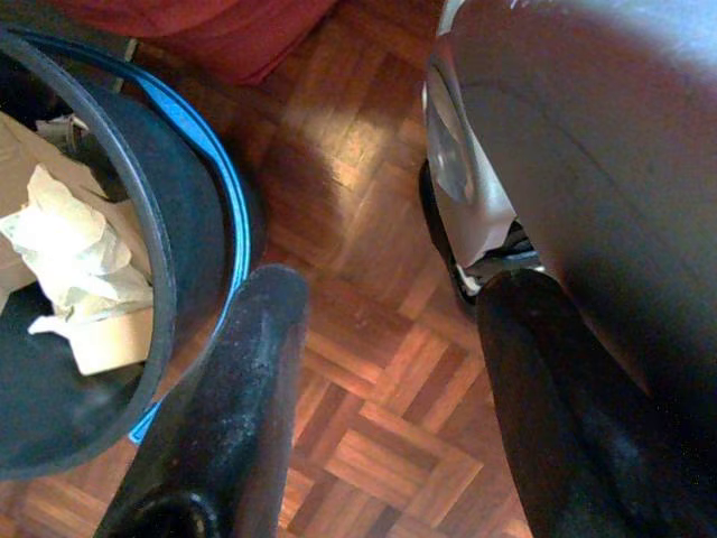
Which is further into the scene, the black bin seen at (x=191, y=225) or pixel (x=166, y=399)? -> Farther: the black bin seen at (x=191, y=225)
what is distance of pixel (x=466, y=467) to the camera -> The depth is 577 mm.
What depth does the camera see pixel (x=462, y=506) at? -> 591 mm or so.
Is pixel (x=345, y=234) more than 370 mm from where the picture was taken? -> Yes
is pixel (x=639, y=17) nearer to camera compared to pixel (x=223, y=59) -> Yes
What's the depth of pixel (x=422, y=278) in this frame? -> The depth is 527 mm.
